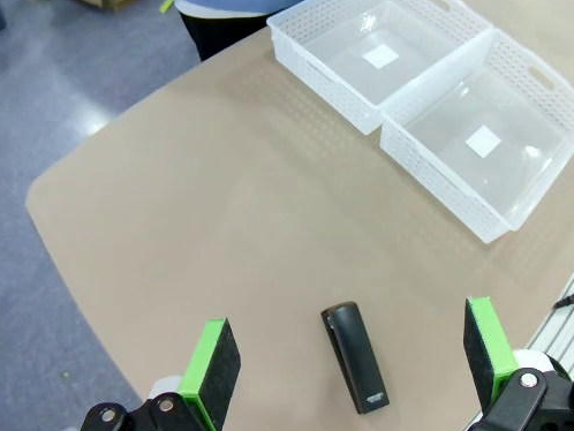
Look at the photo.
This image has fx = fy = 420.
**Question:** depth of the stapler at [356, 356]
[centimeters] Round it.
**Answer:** 40

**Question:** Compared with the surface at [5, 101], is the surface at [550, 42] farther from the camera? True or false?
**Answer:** False.

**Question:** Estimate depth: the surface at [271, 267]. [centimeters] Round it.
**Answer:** 47

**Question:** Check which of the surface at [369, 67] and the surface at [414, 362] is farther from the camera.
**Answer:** surface at [369, 67]

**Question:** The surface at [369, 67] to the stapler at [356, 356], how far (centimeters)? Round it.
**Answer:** 43

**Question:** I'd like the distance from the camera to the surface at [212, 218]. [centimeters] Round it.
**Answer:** 50

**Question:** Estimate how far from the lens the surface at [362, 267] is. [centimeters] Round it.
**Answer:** 47

